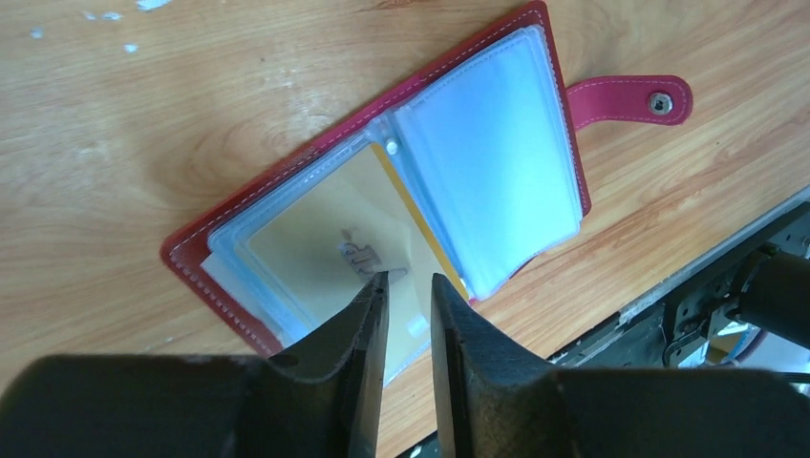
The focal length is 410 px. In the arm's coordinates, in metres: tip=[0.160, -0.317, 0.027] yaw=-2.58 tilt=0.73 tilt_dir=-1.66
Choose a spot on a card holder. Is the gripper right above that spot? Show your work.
Card holder: at (436, 186)
Where the gripper would land: (395, 270)
Gap right in the picture ≈ 0.015 m
Gap up in the picture ≈ 0.032 m
Picture right, in the arm's axes = (cos(yaw), sin(yaw)) = (cos(-2.58), sin(-2.58)) = (-0.846, -0.533)
Picture up, in the arm's axes = (-sin(yaw), cos(yaw)) = (0.533, -0.846)
Move = gap right * picture right + gap up * picture up = 0.015 * (-0.846, -0.533) + 0.032 * (0.533, -0.846) = (0.004, -0.035) m
Target = tip + move = (0.160, -0.317) + (0.004, -0.035) = (0.164, -0.352) m
Length of the move = sqrt(0.004^2 + (-0.035)^2) = 0.035 m
Lined up (within 0.02 m)? 0.035 >= 0.02, so no
